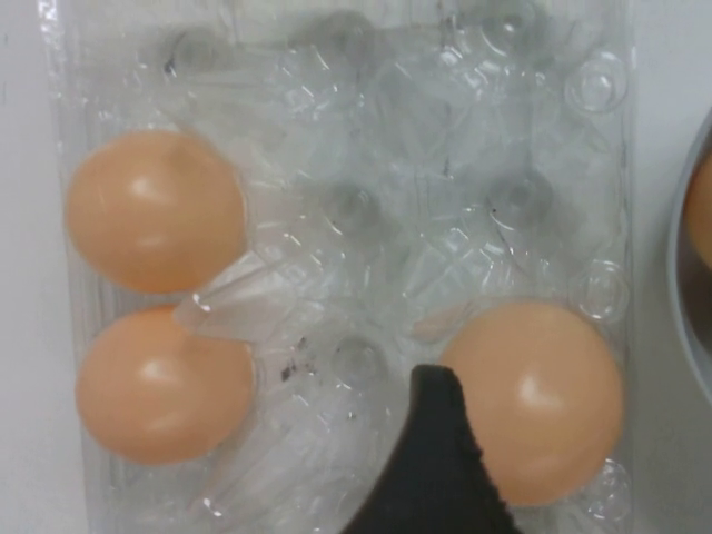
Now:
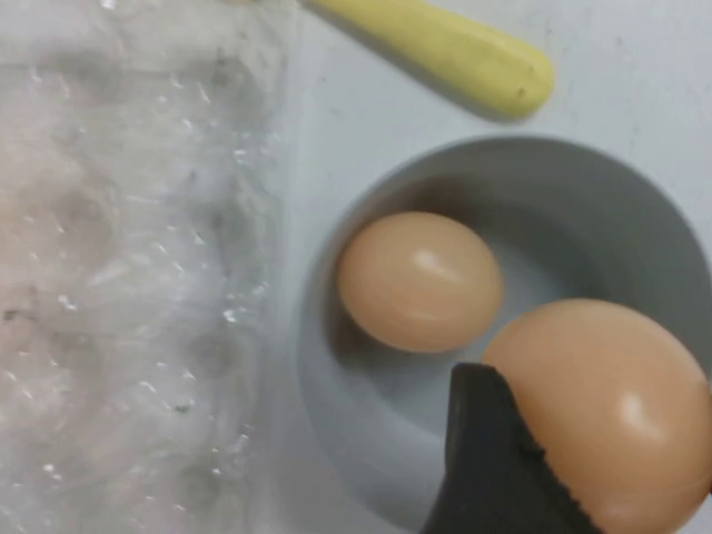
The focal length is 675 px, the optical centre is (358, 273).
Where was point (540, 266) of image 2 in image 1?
out of view
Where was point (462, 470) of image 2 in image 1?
on the gripper
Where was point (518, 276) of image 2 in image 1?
out of view
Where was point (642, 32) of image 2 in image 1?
out of view
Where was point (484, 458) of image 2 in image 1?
on the gripper
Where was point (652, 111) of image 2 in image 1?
out of view
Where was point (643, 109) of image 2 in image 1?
out of view
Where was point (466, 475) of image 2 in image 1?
on the gripper
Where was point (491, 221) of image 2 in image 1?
out of view
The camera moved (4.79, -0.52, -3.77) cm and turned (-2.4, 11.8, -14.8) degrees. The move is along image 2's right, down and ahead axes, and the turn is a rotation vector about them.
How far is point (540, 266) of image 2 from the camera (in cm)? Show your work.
Match in image 1: out of view, so can't triangulate
Estimated depth ~ 24.8 cm
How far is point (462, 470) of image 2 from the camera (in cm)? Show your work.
Match in image 1: it moves with the camera, so can't triangulate
Estimated depth ~ 7.8 cm
